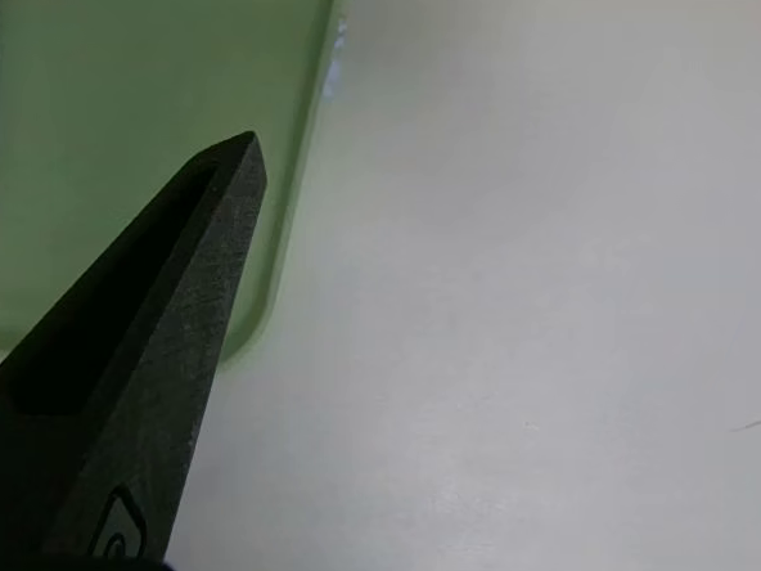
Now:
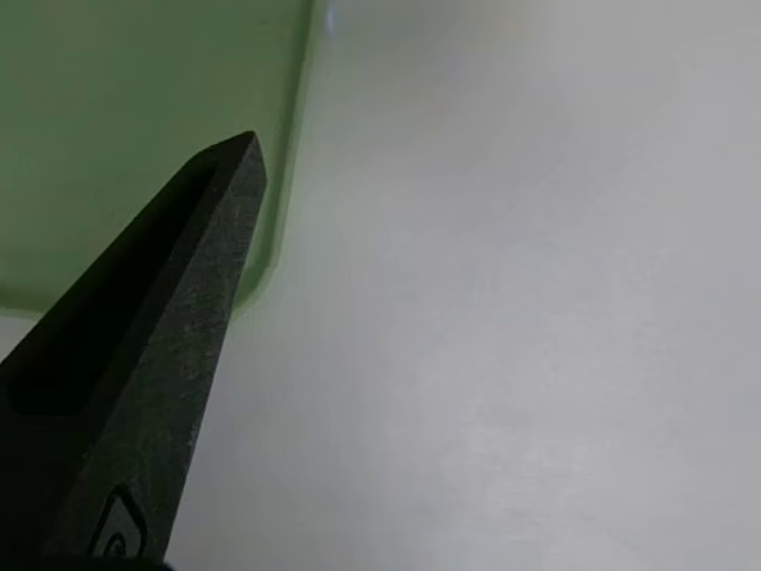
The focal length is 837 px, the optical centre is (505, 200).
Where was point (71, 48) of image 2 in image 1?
[84, 103]
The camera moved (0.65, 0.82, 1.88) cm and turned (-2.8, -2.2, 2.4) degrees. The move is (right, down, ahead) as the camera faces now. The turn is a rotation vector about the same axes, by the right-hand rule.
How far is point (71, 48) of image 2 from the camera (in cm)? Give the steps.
In image 1: (84, 103)
Lens distortion: small
With the camera's turn undone = (84, 103) rotated by (2.8, 2.2, -2.4) degrees = (117, 80)
Parallax in x = 117 - 71 = 46 px
Pixels from centre = 117 - 505 = -388 px
Depth = (focal length * move right - pixels from centre * move ahead) / parallax = (837 * 0.65 - (-388) * 1.88) / 46 = (544.05 - (-729.44)) / 46 = 1273.49 / 46 = 27.7 cm
